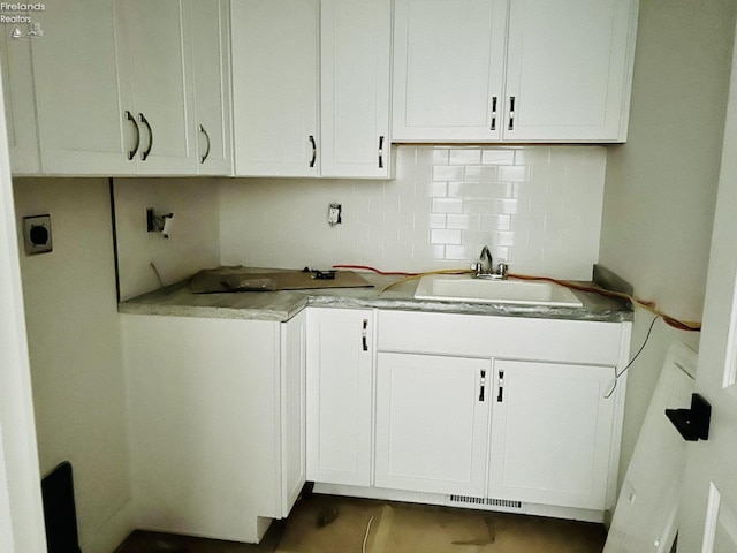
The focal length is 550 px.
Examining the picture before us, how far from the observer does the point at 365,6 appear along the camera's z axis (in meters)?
2.23

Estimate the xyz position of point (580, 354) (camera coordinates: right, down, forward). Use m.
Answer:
(0.80, 0.29, 2.07)

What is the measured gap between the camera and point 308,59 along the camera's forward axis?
2277 mm

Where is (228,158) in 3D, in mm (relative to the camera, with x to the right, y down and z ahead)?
(-585, -493, 2311)

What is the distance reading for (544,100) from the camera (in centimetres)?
219

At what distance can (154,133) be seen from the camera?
5.56ft

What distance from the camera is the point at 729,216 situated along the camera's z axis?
98 cm

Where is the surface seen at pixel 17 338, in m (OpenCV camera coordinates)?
(-0.39, 0.07, 0.61)

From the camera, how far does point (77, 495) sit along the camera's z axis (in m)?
1.86

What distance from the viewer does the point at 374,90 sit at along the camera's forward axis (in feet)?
7.47

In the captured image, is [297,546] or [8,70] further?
[297,546]

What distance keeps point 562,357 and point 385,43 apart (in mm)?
1422

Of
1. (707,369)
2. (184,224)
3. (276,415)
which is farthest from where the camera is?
(184,224)

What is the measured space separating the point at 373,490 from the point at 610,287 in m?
1.33

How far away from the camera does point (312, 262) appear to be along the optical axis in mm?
2803

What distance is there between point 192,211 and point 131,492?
1.22 metres

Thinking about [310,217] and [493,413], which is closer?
[493,413]

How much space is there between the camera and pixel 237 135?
7.73 feet

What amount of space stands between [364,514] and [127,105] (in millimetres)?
1790

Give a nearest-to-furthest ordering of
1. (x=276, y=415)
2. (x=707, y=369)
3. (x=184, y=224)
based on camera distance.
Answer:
(x=707, y=369), (x=276, y=415), (x=184, y=224)

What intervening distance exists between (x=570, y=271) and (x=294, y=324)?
1.36 m

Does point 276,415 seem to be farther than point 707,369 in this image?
Yes

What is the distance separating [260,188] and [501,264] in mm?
1245
